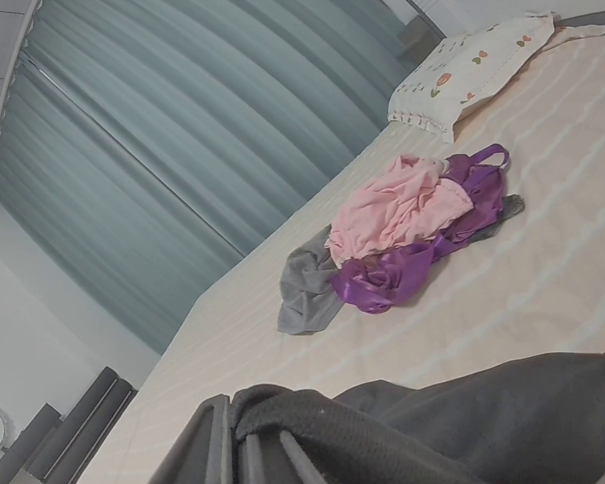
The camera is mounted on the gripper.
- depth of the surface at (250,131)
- ~1.58 m
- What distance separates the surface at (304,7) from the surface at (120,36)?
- ~1.16 m
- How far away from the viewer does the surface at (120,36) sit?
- ~1.30 m
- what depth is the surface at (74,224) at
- ~1.93 m
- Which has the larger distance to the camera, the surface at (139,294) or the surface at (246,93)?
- the surface at (139,294)
